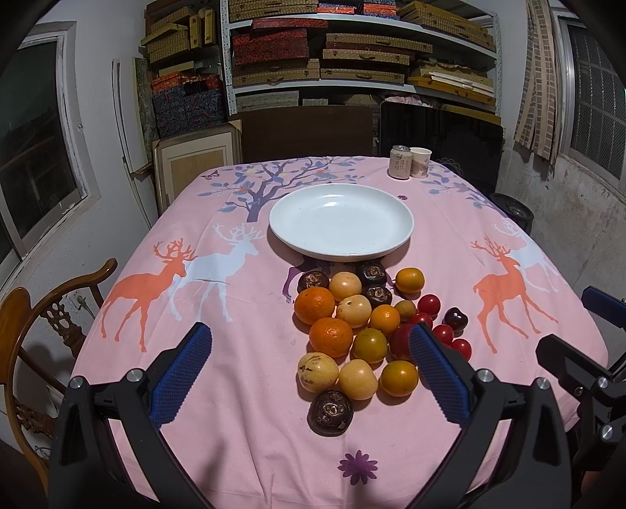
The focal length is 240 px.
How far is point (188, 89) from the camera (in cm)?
121.9
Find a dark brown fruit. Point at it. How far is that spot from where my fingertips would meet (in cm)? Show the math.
Where the fingertips would meet: pixel (309, 320), depth ≈ 13.1 cm
Dark brown fruit: pixel (313, 278), depth ≈ 31.9 cm
Ahead = object depth − fingertip depth = 31.9 − 13.1 = 18.8 cm
Right of the fingertips ≈ 0.6 cm
Down from the fingertips ≈ -0.8 cm
Distance = √(ahead² + right² + down²) = √(18.8² + 0.6² + (-0.8)²) = 18.8 cm
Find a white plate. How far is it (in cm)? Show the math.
Pixel: (327, 221)
Edges: (269, 219), (413, 225)
Size in the image = √((413 − 269)² + (225 − 219)²) = 144 px
Physical size ≈ 25.3 cm
Distance from the camera = focal length × physical size / size in the image = 240 × 25.3 / 144 = 42.2 cm
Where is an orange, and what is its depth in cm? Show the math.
Pixel: (313, 303)
Edges: (295, 313), (332, 295)
Size in the image = √((332 − 295)² + (313 − 295)²) = 41 px
Physical size ≈ 4.7 cm
Distance from the camera = focal length × physical size / size in the image = 240 × 4.7 / 41 = 27.5 cm
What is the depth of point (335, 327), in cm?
23.8
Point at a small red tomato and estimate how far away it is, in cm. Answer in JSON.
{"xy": [429, 304], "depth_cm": 26.8}
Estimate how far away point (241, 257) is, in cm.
38.6
